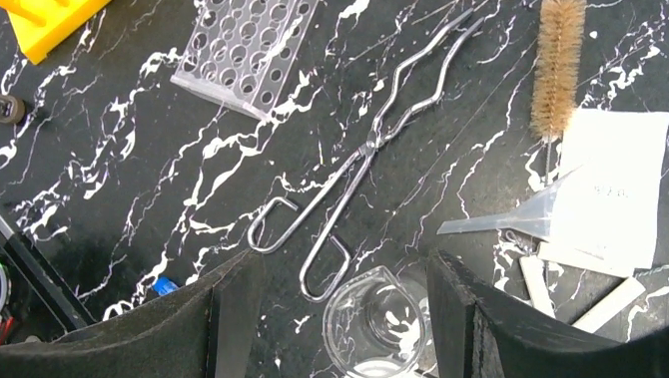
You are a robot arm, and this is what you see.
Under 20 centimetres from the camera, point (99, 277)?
nope
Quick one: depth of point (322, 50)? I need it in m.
0.345 metres
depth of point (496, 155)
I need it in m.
0.286 metres
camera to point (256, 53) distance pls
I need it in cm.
35.7 centimetres
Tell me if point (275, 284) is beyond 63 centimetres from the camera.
nope
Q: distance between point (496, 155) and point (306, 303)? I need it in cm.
17.2 centimetres
